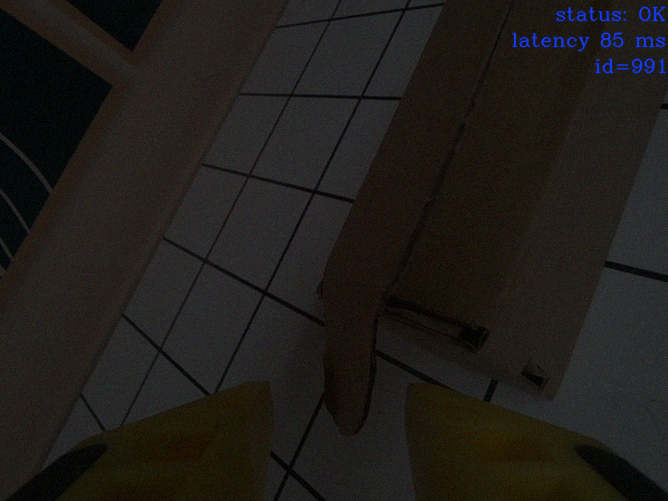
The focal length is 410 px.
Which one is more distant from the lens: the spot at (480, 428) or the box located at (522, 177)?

box located at (522, 177)

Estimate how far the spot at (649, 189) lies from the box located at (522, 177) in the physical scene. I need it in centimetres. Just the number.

17.8

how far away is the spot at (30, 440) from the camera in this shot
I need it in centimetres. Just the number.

47.9

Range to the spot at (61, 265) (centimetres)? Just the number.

45.5

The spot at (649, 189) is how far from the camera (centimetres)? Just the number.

22.2

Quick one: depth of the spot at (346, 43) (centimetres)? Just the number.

42.5

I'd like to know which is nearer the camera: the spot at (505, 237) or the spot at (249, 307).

spot at (505, 237)

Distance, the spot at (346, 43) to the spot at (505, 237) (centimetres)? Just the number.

39.3

